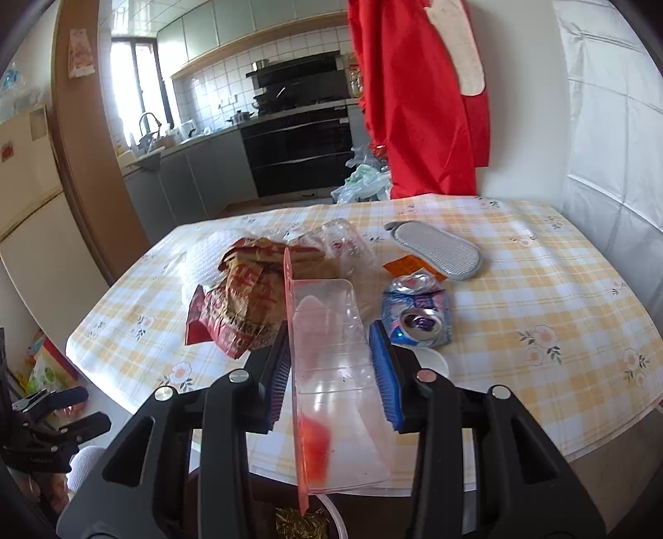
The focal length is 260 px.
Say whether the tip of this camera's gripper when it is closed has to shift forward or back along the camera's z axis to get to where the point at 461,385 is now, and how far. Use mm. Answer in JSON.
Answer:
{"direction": "forward", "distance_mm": 88}

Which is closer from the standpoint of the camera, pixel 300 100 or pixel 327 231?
pixel 327 231

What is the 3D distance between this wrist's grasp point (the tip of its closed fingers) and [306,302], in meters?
0.026

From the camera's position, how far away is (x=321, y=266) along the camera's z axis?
0.989 feet

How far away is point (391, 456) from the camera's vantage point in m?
0.176

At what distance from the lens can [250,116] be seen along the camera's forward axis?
2.177 meters

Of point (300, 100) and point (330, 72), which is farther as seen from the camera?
point (300, 100)

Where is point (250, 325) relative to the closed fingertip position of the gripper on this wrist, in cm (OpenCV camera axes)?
(-8.2, 2.3, 11.0)

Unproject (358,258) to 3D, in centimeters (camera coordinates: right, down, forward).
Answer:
(3.6, -1.1, 35.5)

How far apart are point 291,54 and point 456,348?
270.7 centimetres

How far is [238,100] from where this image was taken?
2.142 m

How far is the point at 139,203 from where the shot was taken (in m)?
1.204

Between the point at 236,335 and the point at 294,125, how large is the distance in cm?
195.0

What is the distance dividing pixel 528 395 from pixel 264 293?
0.994 feet

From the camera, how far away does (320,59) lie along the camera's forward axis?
1755mm

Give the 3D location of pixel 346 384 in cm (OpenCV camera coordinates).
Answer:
(0.6, 5.1, 10.1)

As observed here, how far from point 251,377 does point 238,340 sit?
6.63 inches

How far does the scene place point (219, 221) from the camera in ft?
2.370

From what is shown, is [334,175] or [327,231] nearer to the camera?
[327,231]

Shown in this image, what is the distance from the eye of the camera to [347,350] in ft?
0.377

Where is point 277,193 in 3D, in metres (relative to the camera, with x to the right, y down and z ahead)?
(-0.483, -0.639, 2.165)

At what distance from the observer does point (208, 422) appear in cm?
5.4

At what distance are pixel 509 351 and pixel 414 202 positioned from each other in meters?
0.437

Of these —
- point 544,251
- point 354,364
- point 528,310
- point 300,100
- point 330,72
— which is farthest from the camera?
point 300,100

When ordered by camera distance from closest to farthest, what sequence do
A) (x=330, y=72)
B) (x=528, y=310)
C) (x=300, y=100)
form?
1. (x=528, y=310)
2. (x=330, y=72)
3. (x=300, y=100)

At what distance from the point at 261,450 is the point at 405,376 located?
8.15 inches

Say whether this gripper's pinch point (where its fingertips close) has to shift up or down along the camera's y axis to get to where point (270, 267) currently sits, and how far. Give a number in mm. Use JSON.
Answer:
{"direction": "up", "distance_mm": 34}
